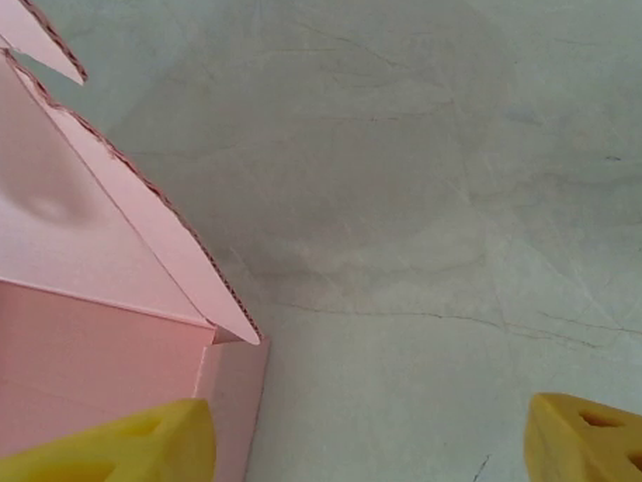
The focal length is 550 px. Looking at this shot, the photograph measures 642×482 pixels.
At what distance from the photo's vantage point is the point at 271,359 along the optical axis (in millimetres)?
216

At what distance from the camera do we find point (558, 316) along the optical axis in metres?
0.181

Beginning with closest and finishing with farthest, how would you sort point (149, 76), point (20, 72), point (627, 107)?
point (20, 72)
point (627, 107)
point (149, 76)

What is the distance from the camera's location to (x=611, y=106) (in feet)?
0.601

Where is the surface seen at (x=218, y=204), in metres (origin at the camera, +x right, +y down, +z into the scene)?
(-0.042, -0.015, 0.233)

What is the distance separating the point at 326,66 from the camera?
0.733ft

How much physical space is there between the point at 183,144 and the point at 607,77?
0.561 ft

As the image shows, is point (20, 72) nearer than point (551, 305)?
Yes

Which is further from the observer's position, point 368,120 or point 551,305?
point 368,120

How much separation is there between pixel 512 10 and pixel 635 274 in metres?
0.106

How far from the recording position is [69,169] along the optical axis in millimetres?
124

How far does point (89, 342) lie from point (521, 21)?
0.720 ft

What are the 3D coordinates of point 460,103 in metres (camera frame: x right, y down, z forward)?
(0.052, -0.052, 0.202)

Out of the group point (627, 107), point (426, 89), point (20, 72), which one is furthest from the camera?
point (426, 89)

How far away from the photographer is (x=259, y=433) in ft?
0.701

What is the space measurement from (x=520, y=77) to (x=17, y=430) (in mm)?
256

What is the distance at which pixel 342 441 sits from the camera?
0.202m

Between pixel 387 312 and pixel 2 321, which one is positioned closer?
pixel 387 312

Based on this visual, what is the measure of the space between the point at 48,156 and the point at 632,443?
12.2cm

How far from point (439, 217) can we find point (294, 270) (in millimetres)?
60

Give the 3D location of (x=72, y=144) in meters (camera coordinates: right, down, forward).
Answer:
(-0.050, -0.020, 0.113)

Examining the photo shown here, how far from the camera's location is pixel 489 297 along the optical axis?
190 millimetres

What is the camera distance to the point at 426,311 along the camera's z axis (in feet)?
0.647
